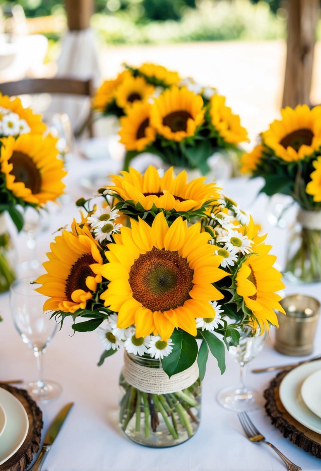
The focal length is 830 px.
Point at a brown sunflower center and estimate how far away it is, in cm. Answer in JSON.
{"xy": [161, 279], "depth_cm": 92.3}
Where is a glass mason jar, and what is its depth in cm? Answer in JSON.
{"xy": [157, 408], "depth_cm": 98.9}
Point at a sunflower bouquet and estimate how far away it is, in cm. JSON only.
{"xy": [162, 290], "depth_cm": 91.8}
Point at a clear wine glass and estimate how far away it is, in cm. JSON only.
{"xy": [33, 332], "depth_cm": 107.6}
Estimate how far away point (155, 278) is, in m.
0.924
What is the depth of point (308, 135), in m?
1.338
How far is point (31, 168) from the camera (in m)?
1.290
